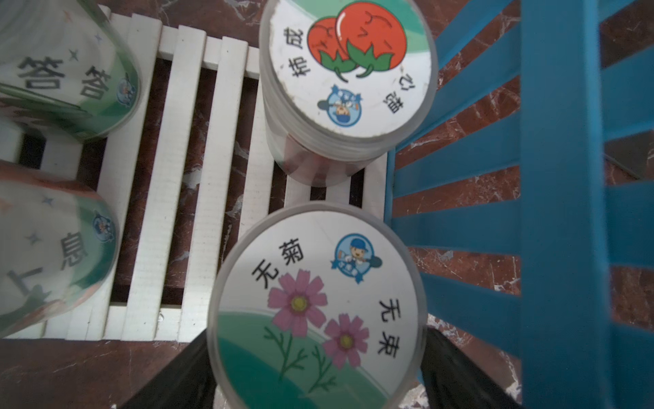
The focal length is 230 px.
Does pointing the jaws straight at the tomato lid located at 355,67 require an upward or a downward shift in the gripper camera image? Up
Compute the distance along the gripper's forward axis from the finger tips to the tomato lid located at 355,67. 0.054 m
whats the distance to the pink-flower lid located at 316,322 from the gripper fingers 0.016 m
